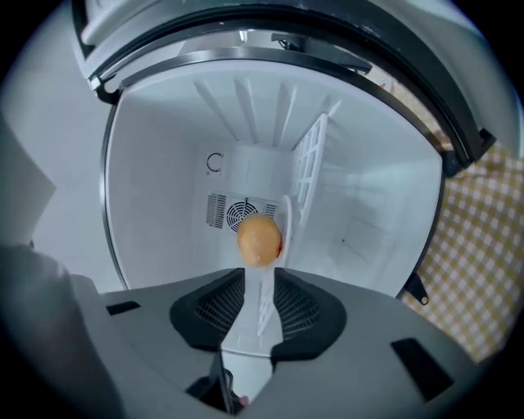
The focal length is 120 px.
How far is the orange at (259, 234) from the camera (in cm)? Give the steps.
True span ~ 7.0 cm
Edge pixels: (259, 214), (259, 268)
Apparent span = 268 - 214 = 54 px
Distance = focal length * true span / apparent span = 120 * 7.0 / 54 = 15.6 cm
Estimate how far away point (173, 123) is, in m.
0.159
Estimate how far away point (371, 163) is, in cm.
16.8
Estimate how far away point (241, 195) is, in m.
0.295
